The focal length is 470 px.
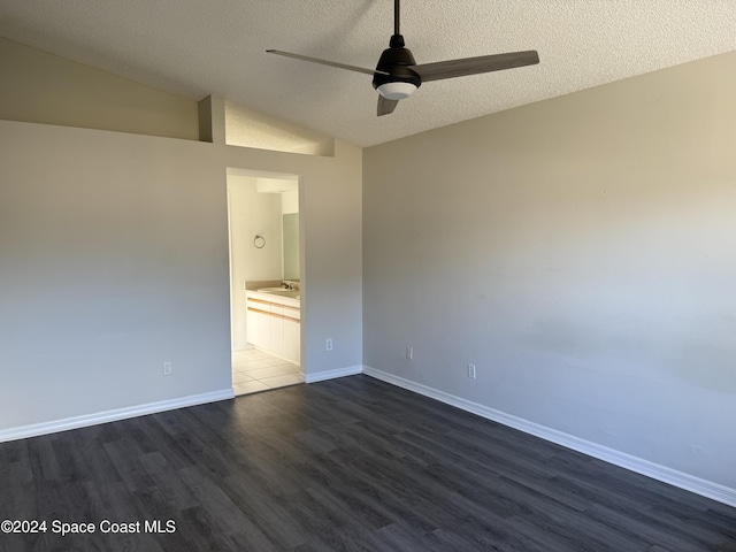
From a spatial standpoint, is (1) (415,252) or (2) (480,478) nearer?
(2) (480,478)

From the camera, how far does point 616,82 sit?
3.04 meters

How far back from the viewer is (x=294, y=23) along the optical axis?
2973 millimetres

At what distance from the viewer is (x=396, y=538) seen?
2387 mm

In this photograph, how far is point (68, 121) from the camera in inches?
154

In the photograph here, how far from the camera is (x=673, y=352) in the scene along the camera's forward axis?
112 inches

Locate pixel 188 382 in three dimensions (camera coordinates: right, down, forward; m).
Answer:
(-1.68, 0.99, 4.34)

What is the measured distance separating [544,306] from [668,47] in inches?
70.9

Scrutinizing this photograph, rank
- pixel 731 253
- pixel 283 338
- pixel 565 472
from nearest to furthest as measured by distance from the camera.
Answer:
pixel 731 253 → pixel 565 472 → pixel 283 338

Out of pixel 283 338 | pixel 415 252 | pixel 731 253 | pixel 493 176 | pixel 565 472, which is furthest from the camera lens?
pixel 283 338

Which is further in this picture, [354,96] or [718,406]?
[354,96]

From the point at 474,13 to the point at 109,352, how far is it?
374cm

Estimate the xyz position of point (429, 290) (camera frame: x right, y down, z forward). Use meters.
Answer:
(0.59, 0.14, 4.50)

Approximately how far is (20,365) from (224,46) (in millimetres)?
2887

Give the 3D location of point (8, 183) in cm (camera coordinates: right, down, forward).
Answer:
(-269, -69, 349)

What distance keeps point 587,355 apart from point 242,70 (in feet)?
11.2

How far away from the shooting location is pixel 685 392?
281cm

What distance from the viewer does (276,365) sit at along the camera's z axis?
226 inches

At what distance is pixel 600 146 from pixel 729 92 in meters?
0.73

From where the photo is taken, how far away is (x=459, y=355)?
4250mm

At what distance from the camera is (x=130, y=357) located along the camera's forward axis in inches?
159

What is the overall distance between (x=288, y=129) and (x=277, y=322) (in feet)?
7.72

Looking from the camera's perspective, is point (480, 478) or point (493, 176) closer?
point (480, 478)
